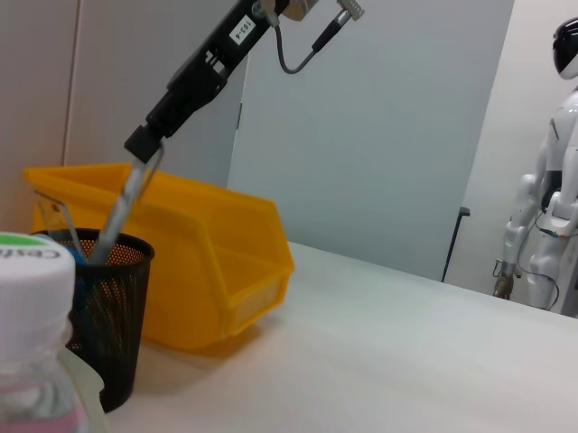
Q: distance from camera to the spot at pixel (493, 370)?
[A] 55 cm
[B] 31 cm
A: [A] 55 cm
Q: Give me the range from the camera to the spot at pixel (308, 198).
[A] 56 cm
[B] 95 cm
A: [B] 95 cm
Q: Of the spot at pixel (491, 332) and the spot at pixel (331, 68), which one is farther from the camera?
[A] the spot at pixel (331, 68)
[B] the spot at pixel (491, 332)
A: [A] the spot at pixel (331, 68)
Q: What's the distance to the spot at pixel (292, 123) from the camera position?
[A] 50 cm
[B] 93 cm
[C] 14 cm
[D] 26 cm
A: [B] 93 cm
Q: Is it more than 430 cm from the camera to the spot at pixel (519, 255)?
[A] Yes
[B] No
A: [B] No
Q: Is the spot at pixel (363, 377) less than 90 cm out from the lens?
[A] No
[B] Yes
A: [B] Yes
Q: The spot at pixel (308, 198) from the spot at pixel (493, 370), distance?
[A] 23 cm
[B] 47 cm
A: [B] 47 cm
